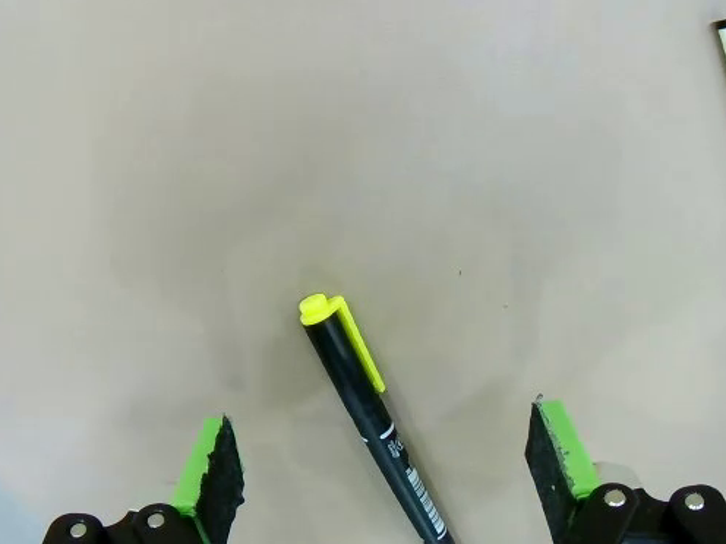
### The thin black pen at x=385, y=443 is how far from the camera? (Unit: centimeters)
Approx. 15.8 centimeters

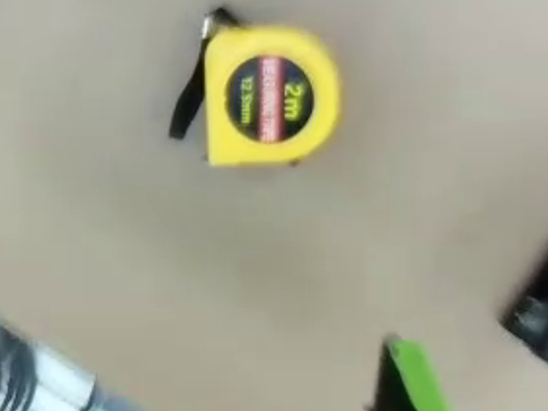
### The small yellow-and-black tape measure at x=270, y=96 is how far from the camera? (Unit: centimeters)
Approx. 30.1 centimeters

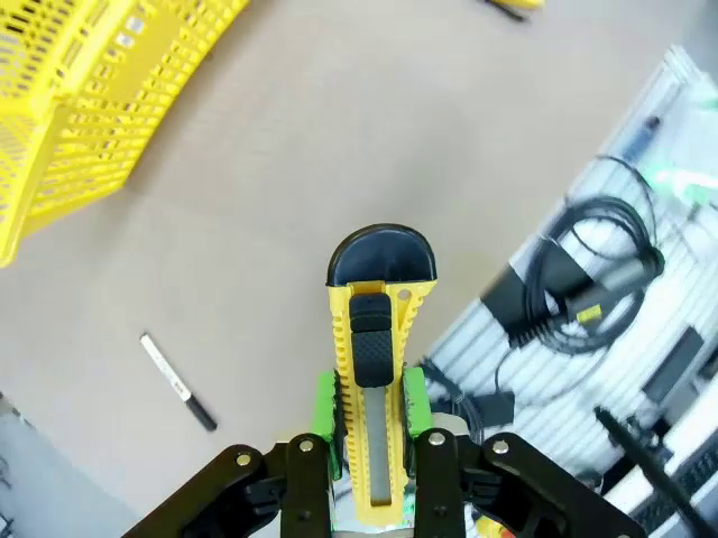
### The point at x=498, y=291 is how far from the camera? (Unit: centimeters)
Approx. 51.8 centimeters

